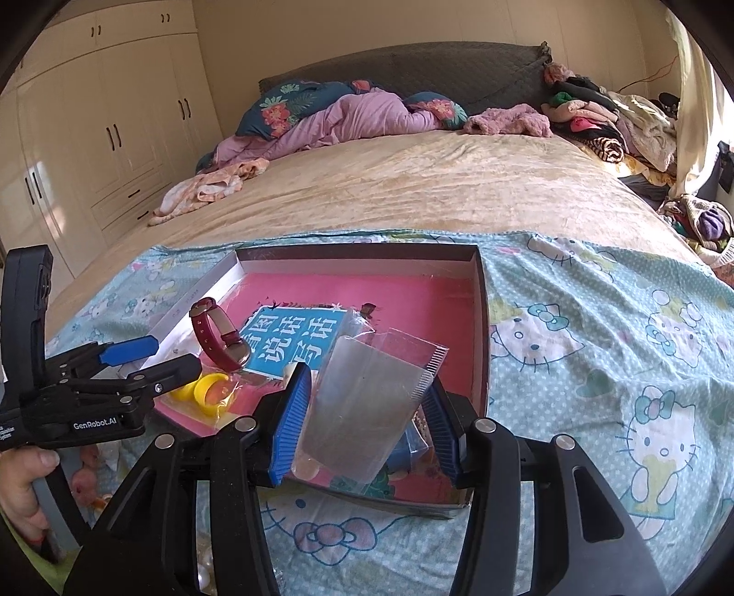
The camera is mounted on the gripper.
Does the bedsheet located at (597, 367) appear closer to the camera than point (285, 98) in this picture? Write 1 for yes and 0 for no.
1

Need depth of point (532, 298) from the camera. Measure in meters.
0.232

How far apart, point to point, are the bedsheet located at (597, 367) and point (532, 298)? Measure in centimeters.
9.5

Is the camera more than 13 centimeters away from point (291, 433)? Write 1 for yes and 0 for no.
0

